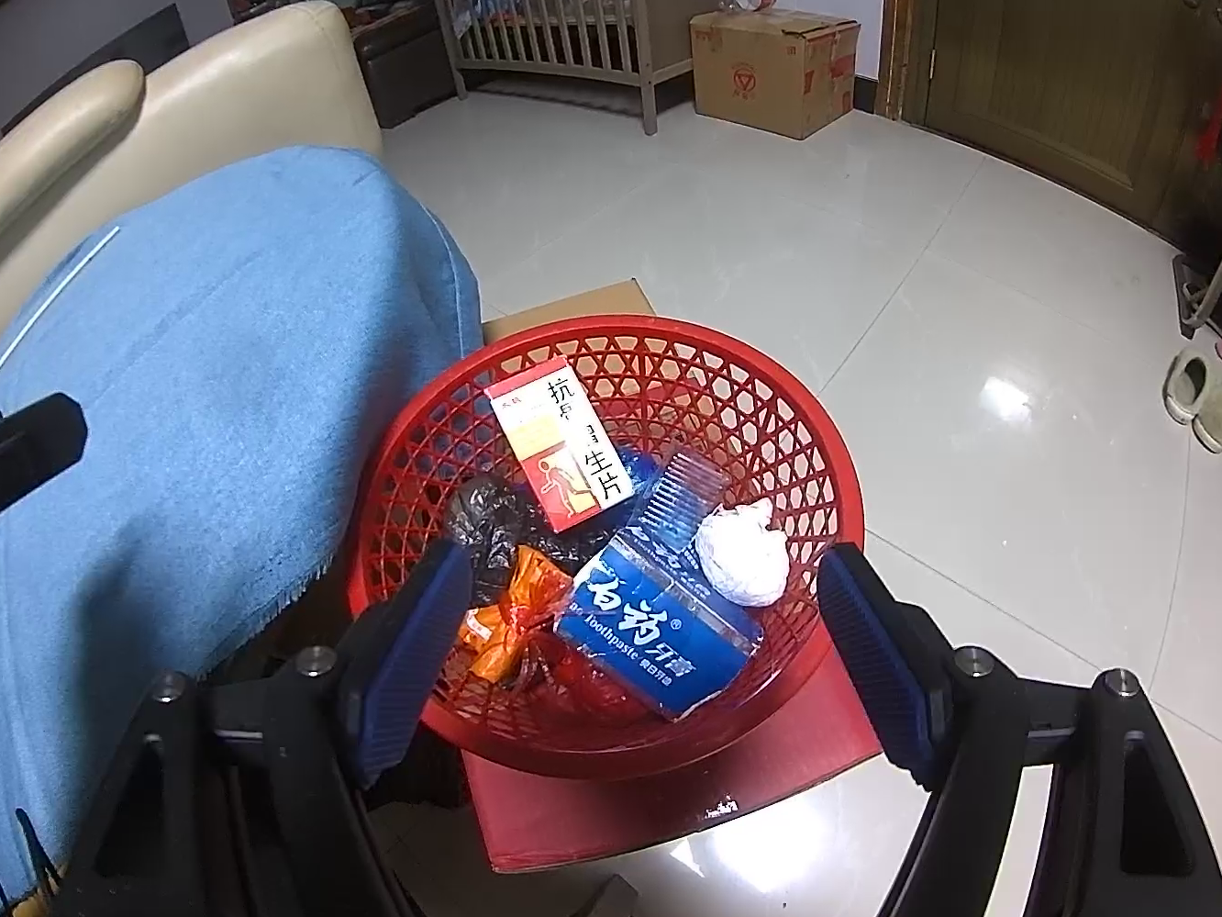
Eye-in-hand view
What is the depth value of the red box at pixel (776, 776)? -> Close to 262 millimetres.
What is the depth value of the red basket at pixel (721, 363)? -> Close to 322 millimetres.
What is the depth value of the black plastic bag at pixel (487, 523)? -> Close to 292 millimetres.
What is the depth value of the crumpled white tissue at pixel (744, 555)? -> Close to 270 millimetres.
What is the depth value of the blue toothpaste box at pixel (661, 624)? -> Close to 249 millimetres.
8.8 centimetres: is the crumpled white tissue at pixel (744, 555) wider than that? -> nope
